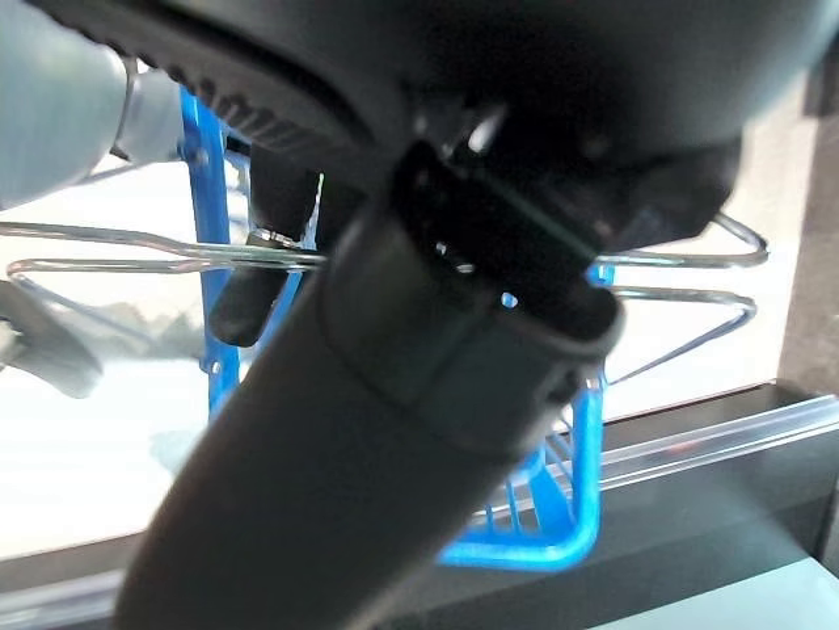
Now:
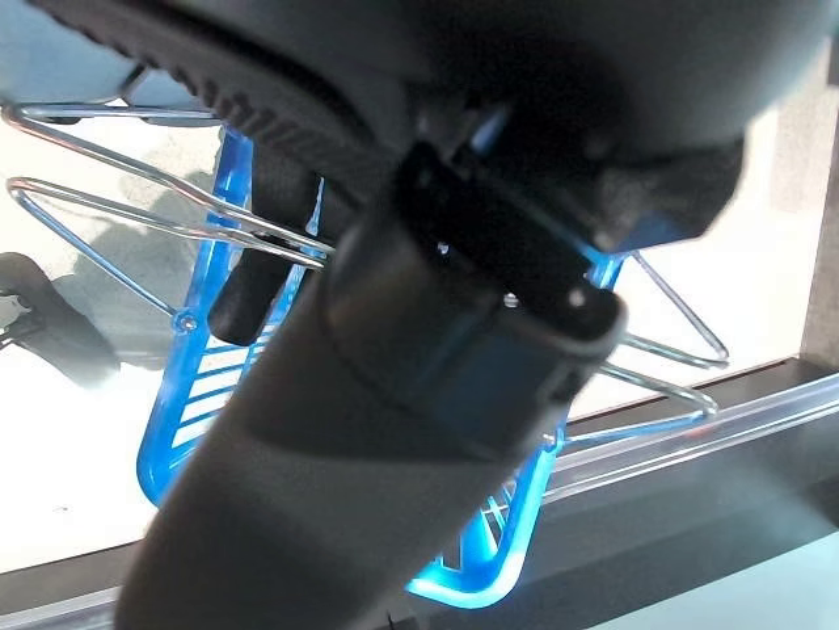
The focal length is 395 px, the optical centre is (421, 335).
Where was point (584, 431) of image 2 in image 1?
hidden
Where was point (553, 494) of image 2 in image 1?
hidden
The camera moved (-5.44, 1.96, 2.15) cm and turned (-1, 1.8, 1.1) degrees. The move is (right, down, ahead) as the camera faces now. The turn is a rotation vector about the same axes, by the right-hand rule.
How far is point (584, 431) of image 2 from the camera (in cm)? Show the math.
In image 1: hidden, so can't triangulate
Estimated depth ≈ 60.2 cm
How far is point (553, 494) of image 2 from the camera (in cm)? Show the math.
In image 1: hidden, so can't triangulate
Estimated depth ≈ 49.5 cm
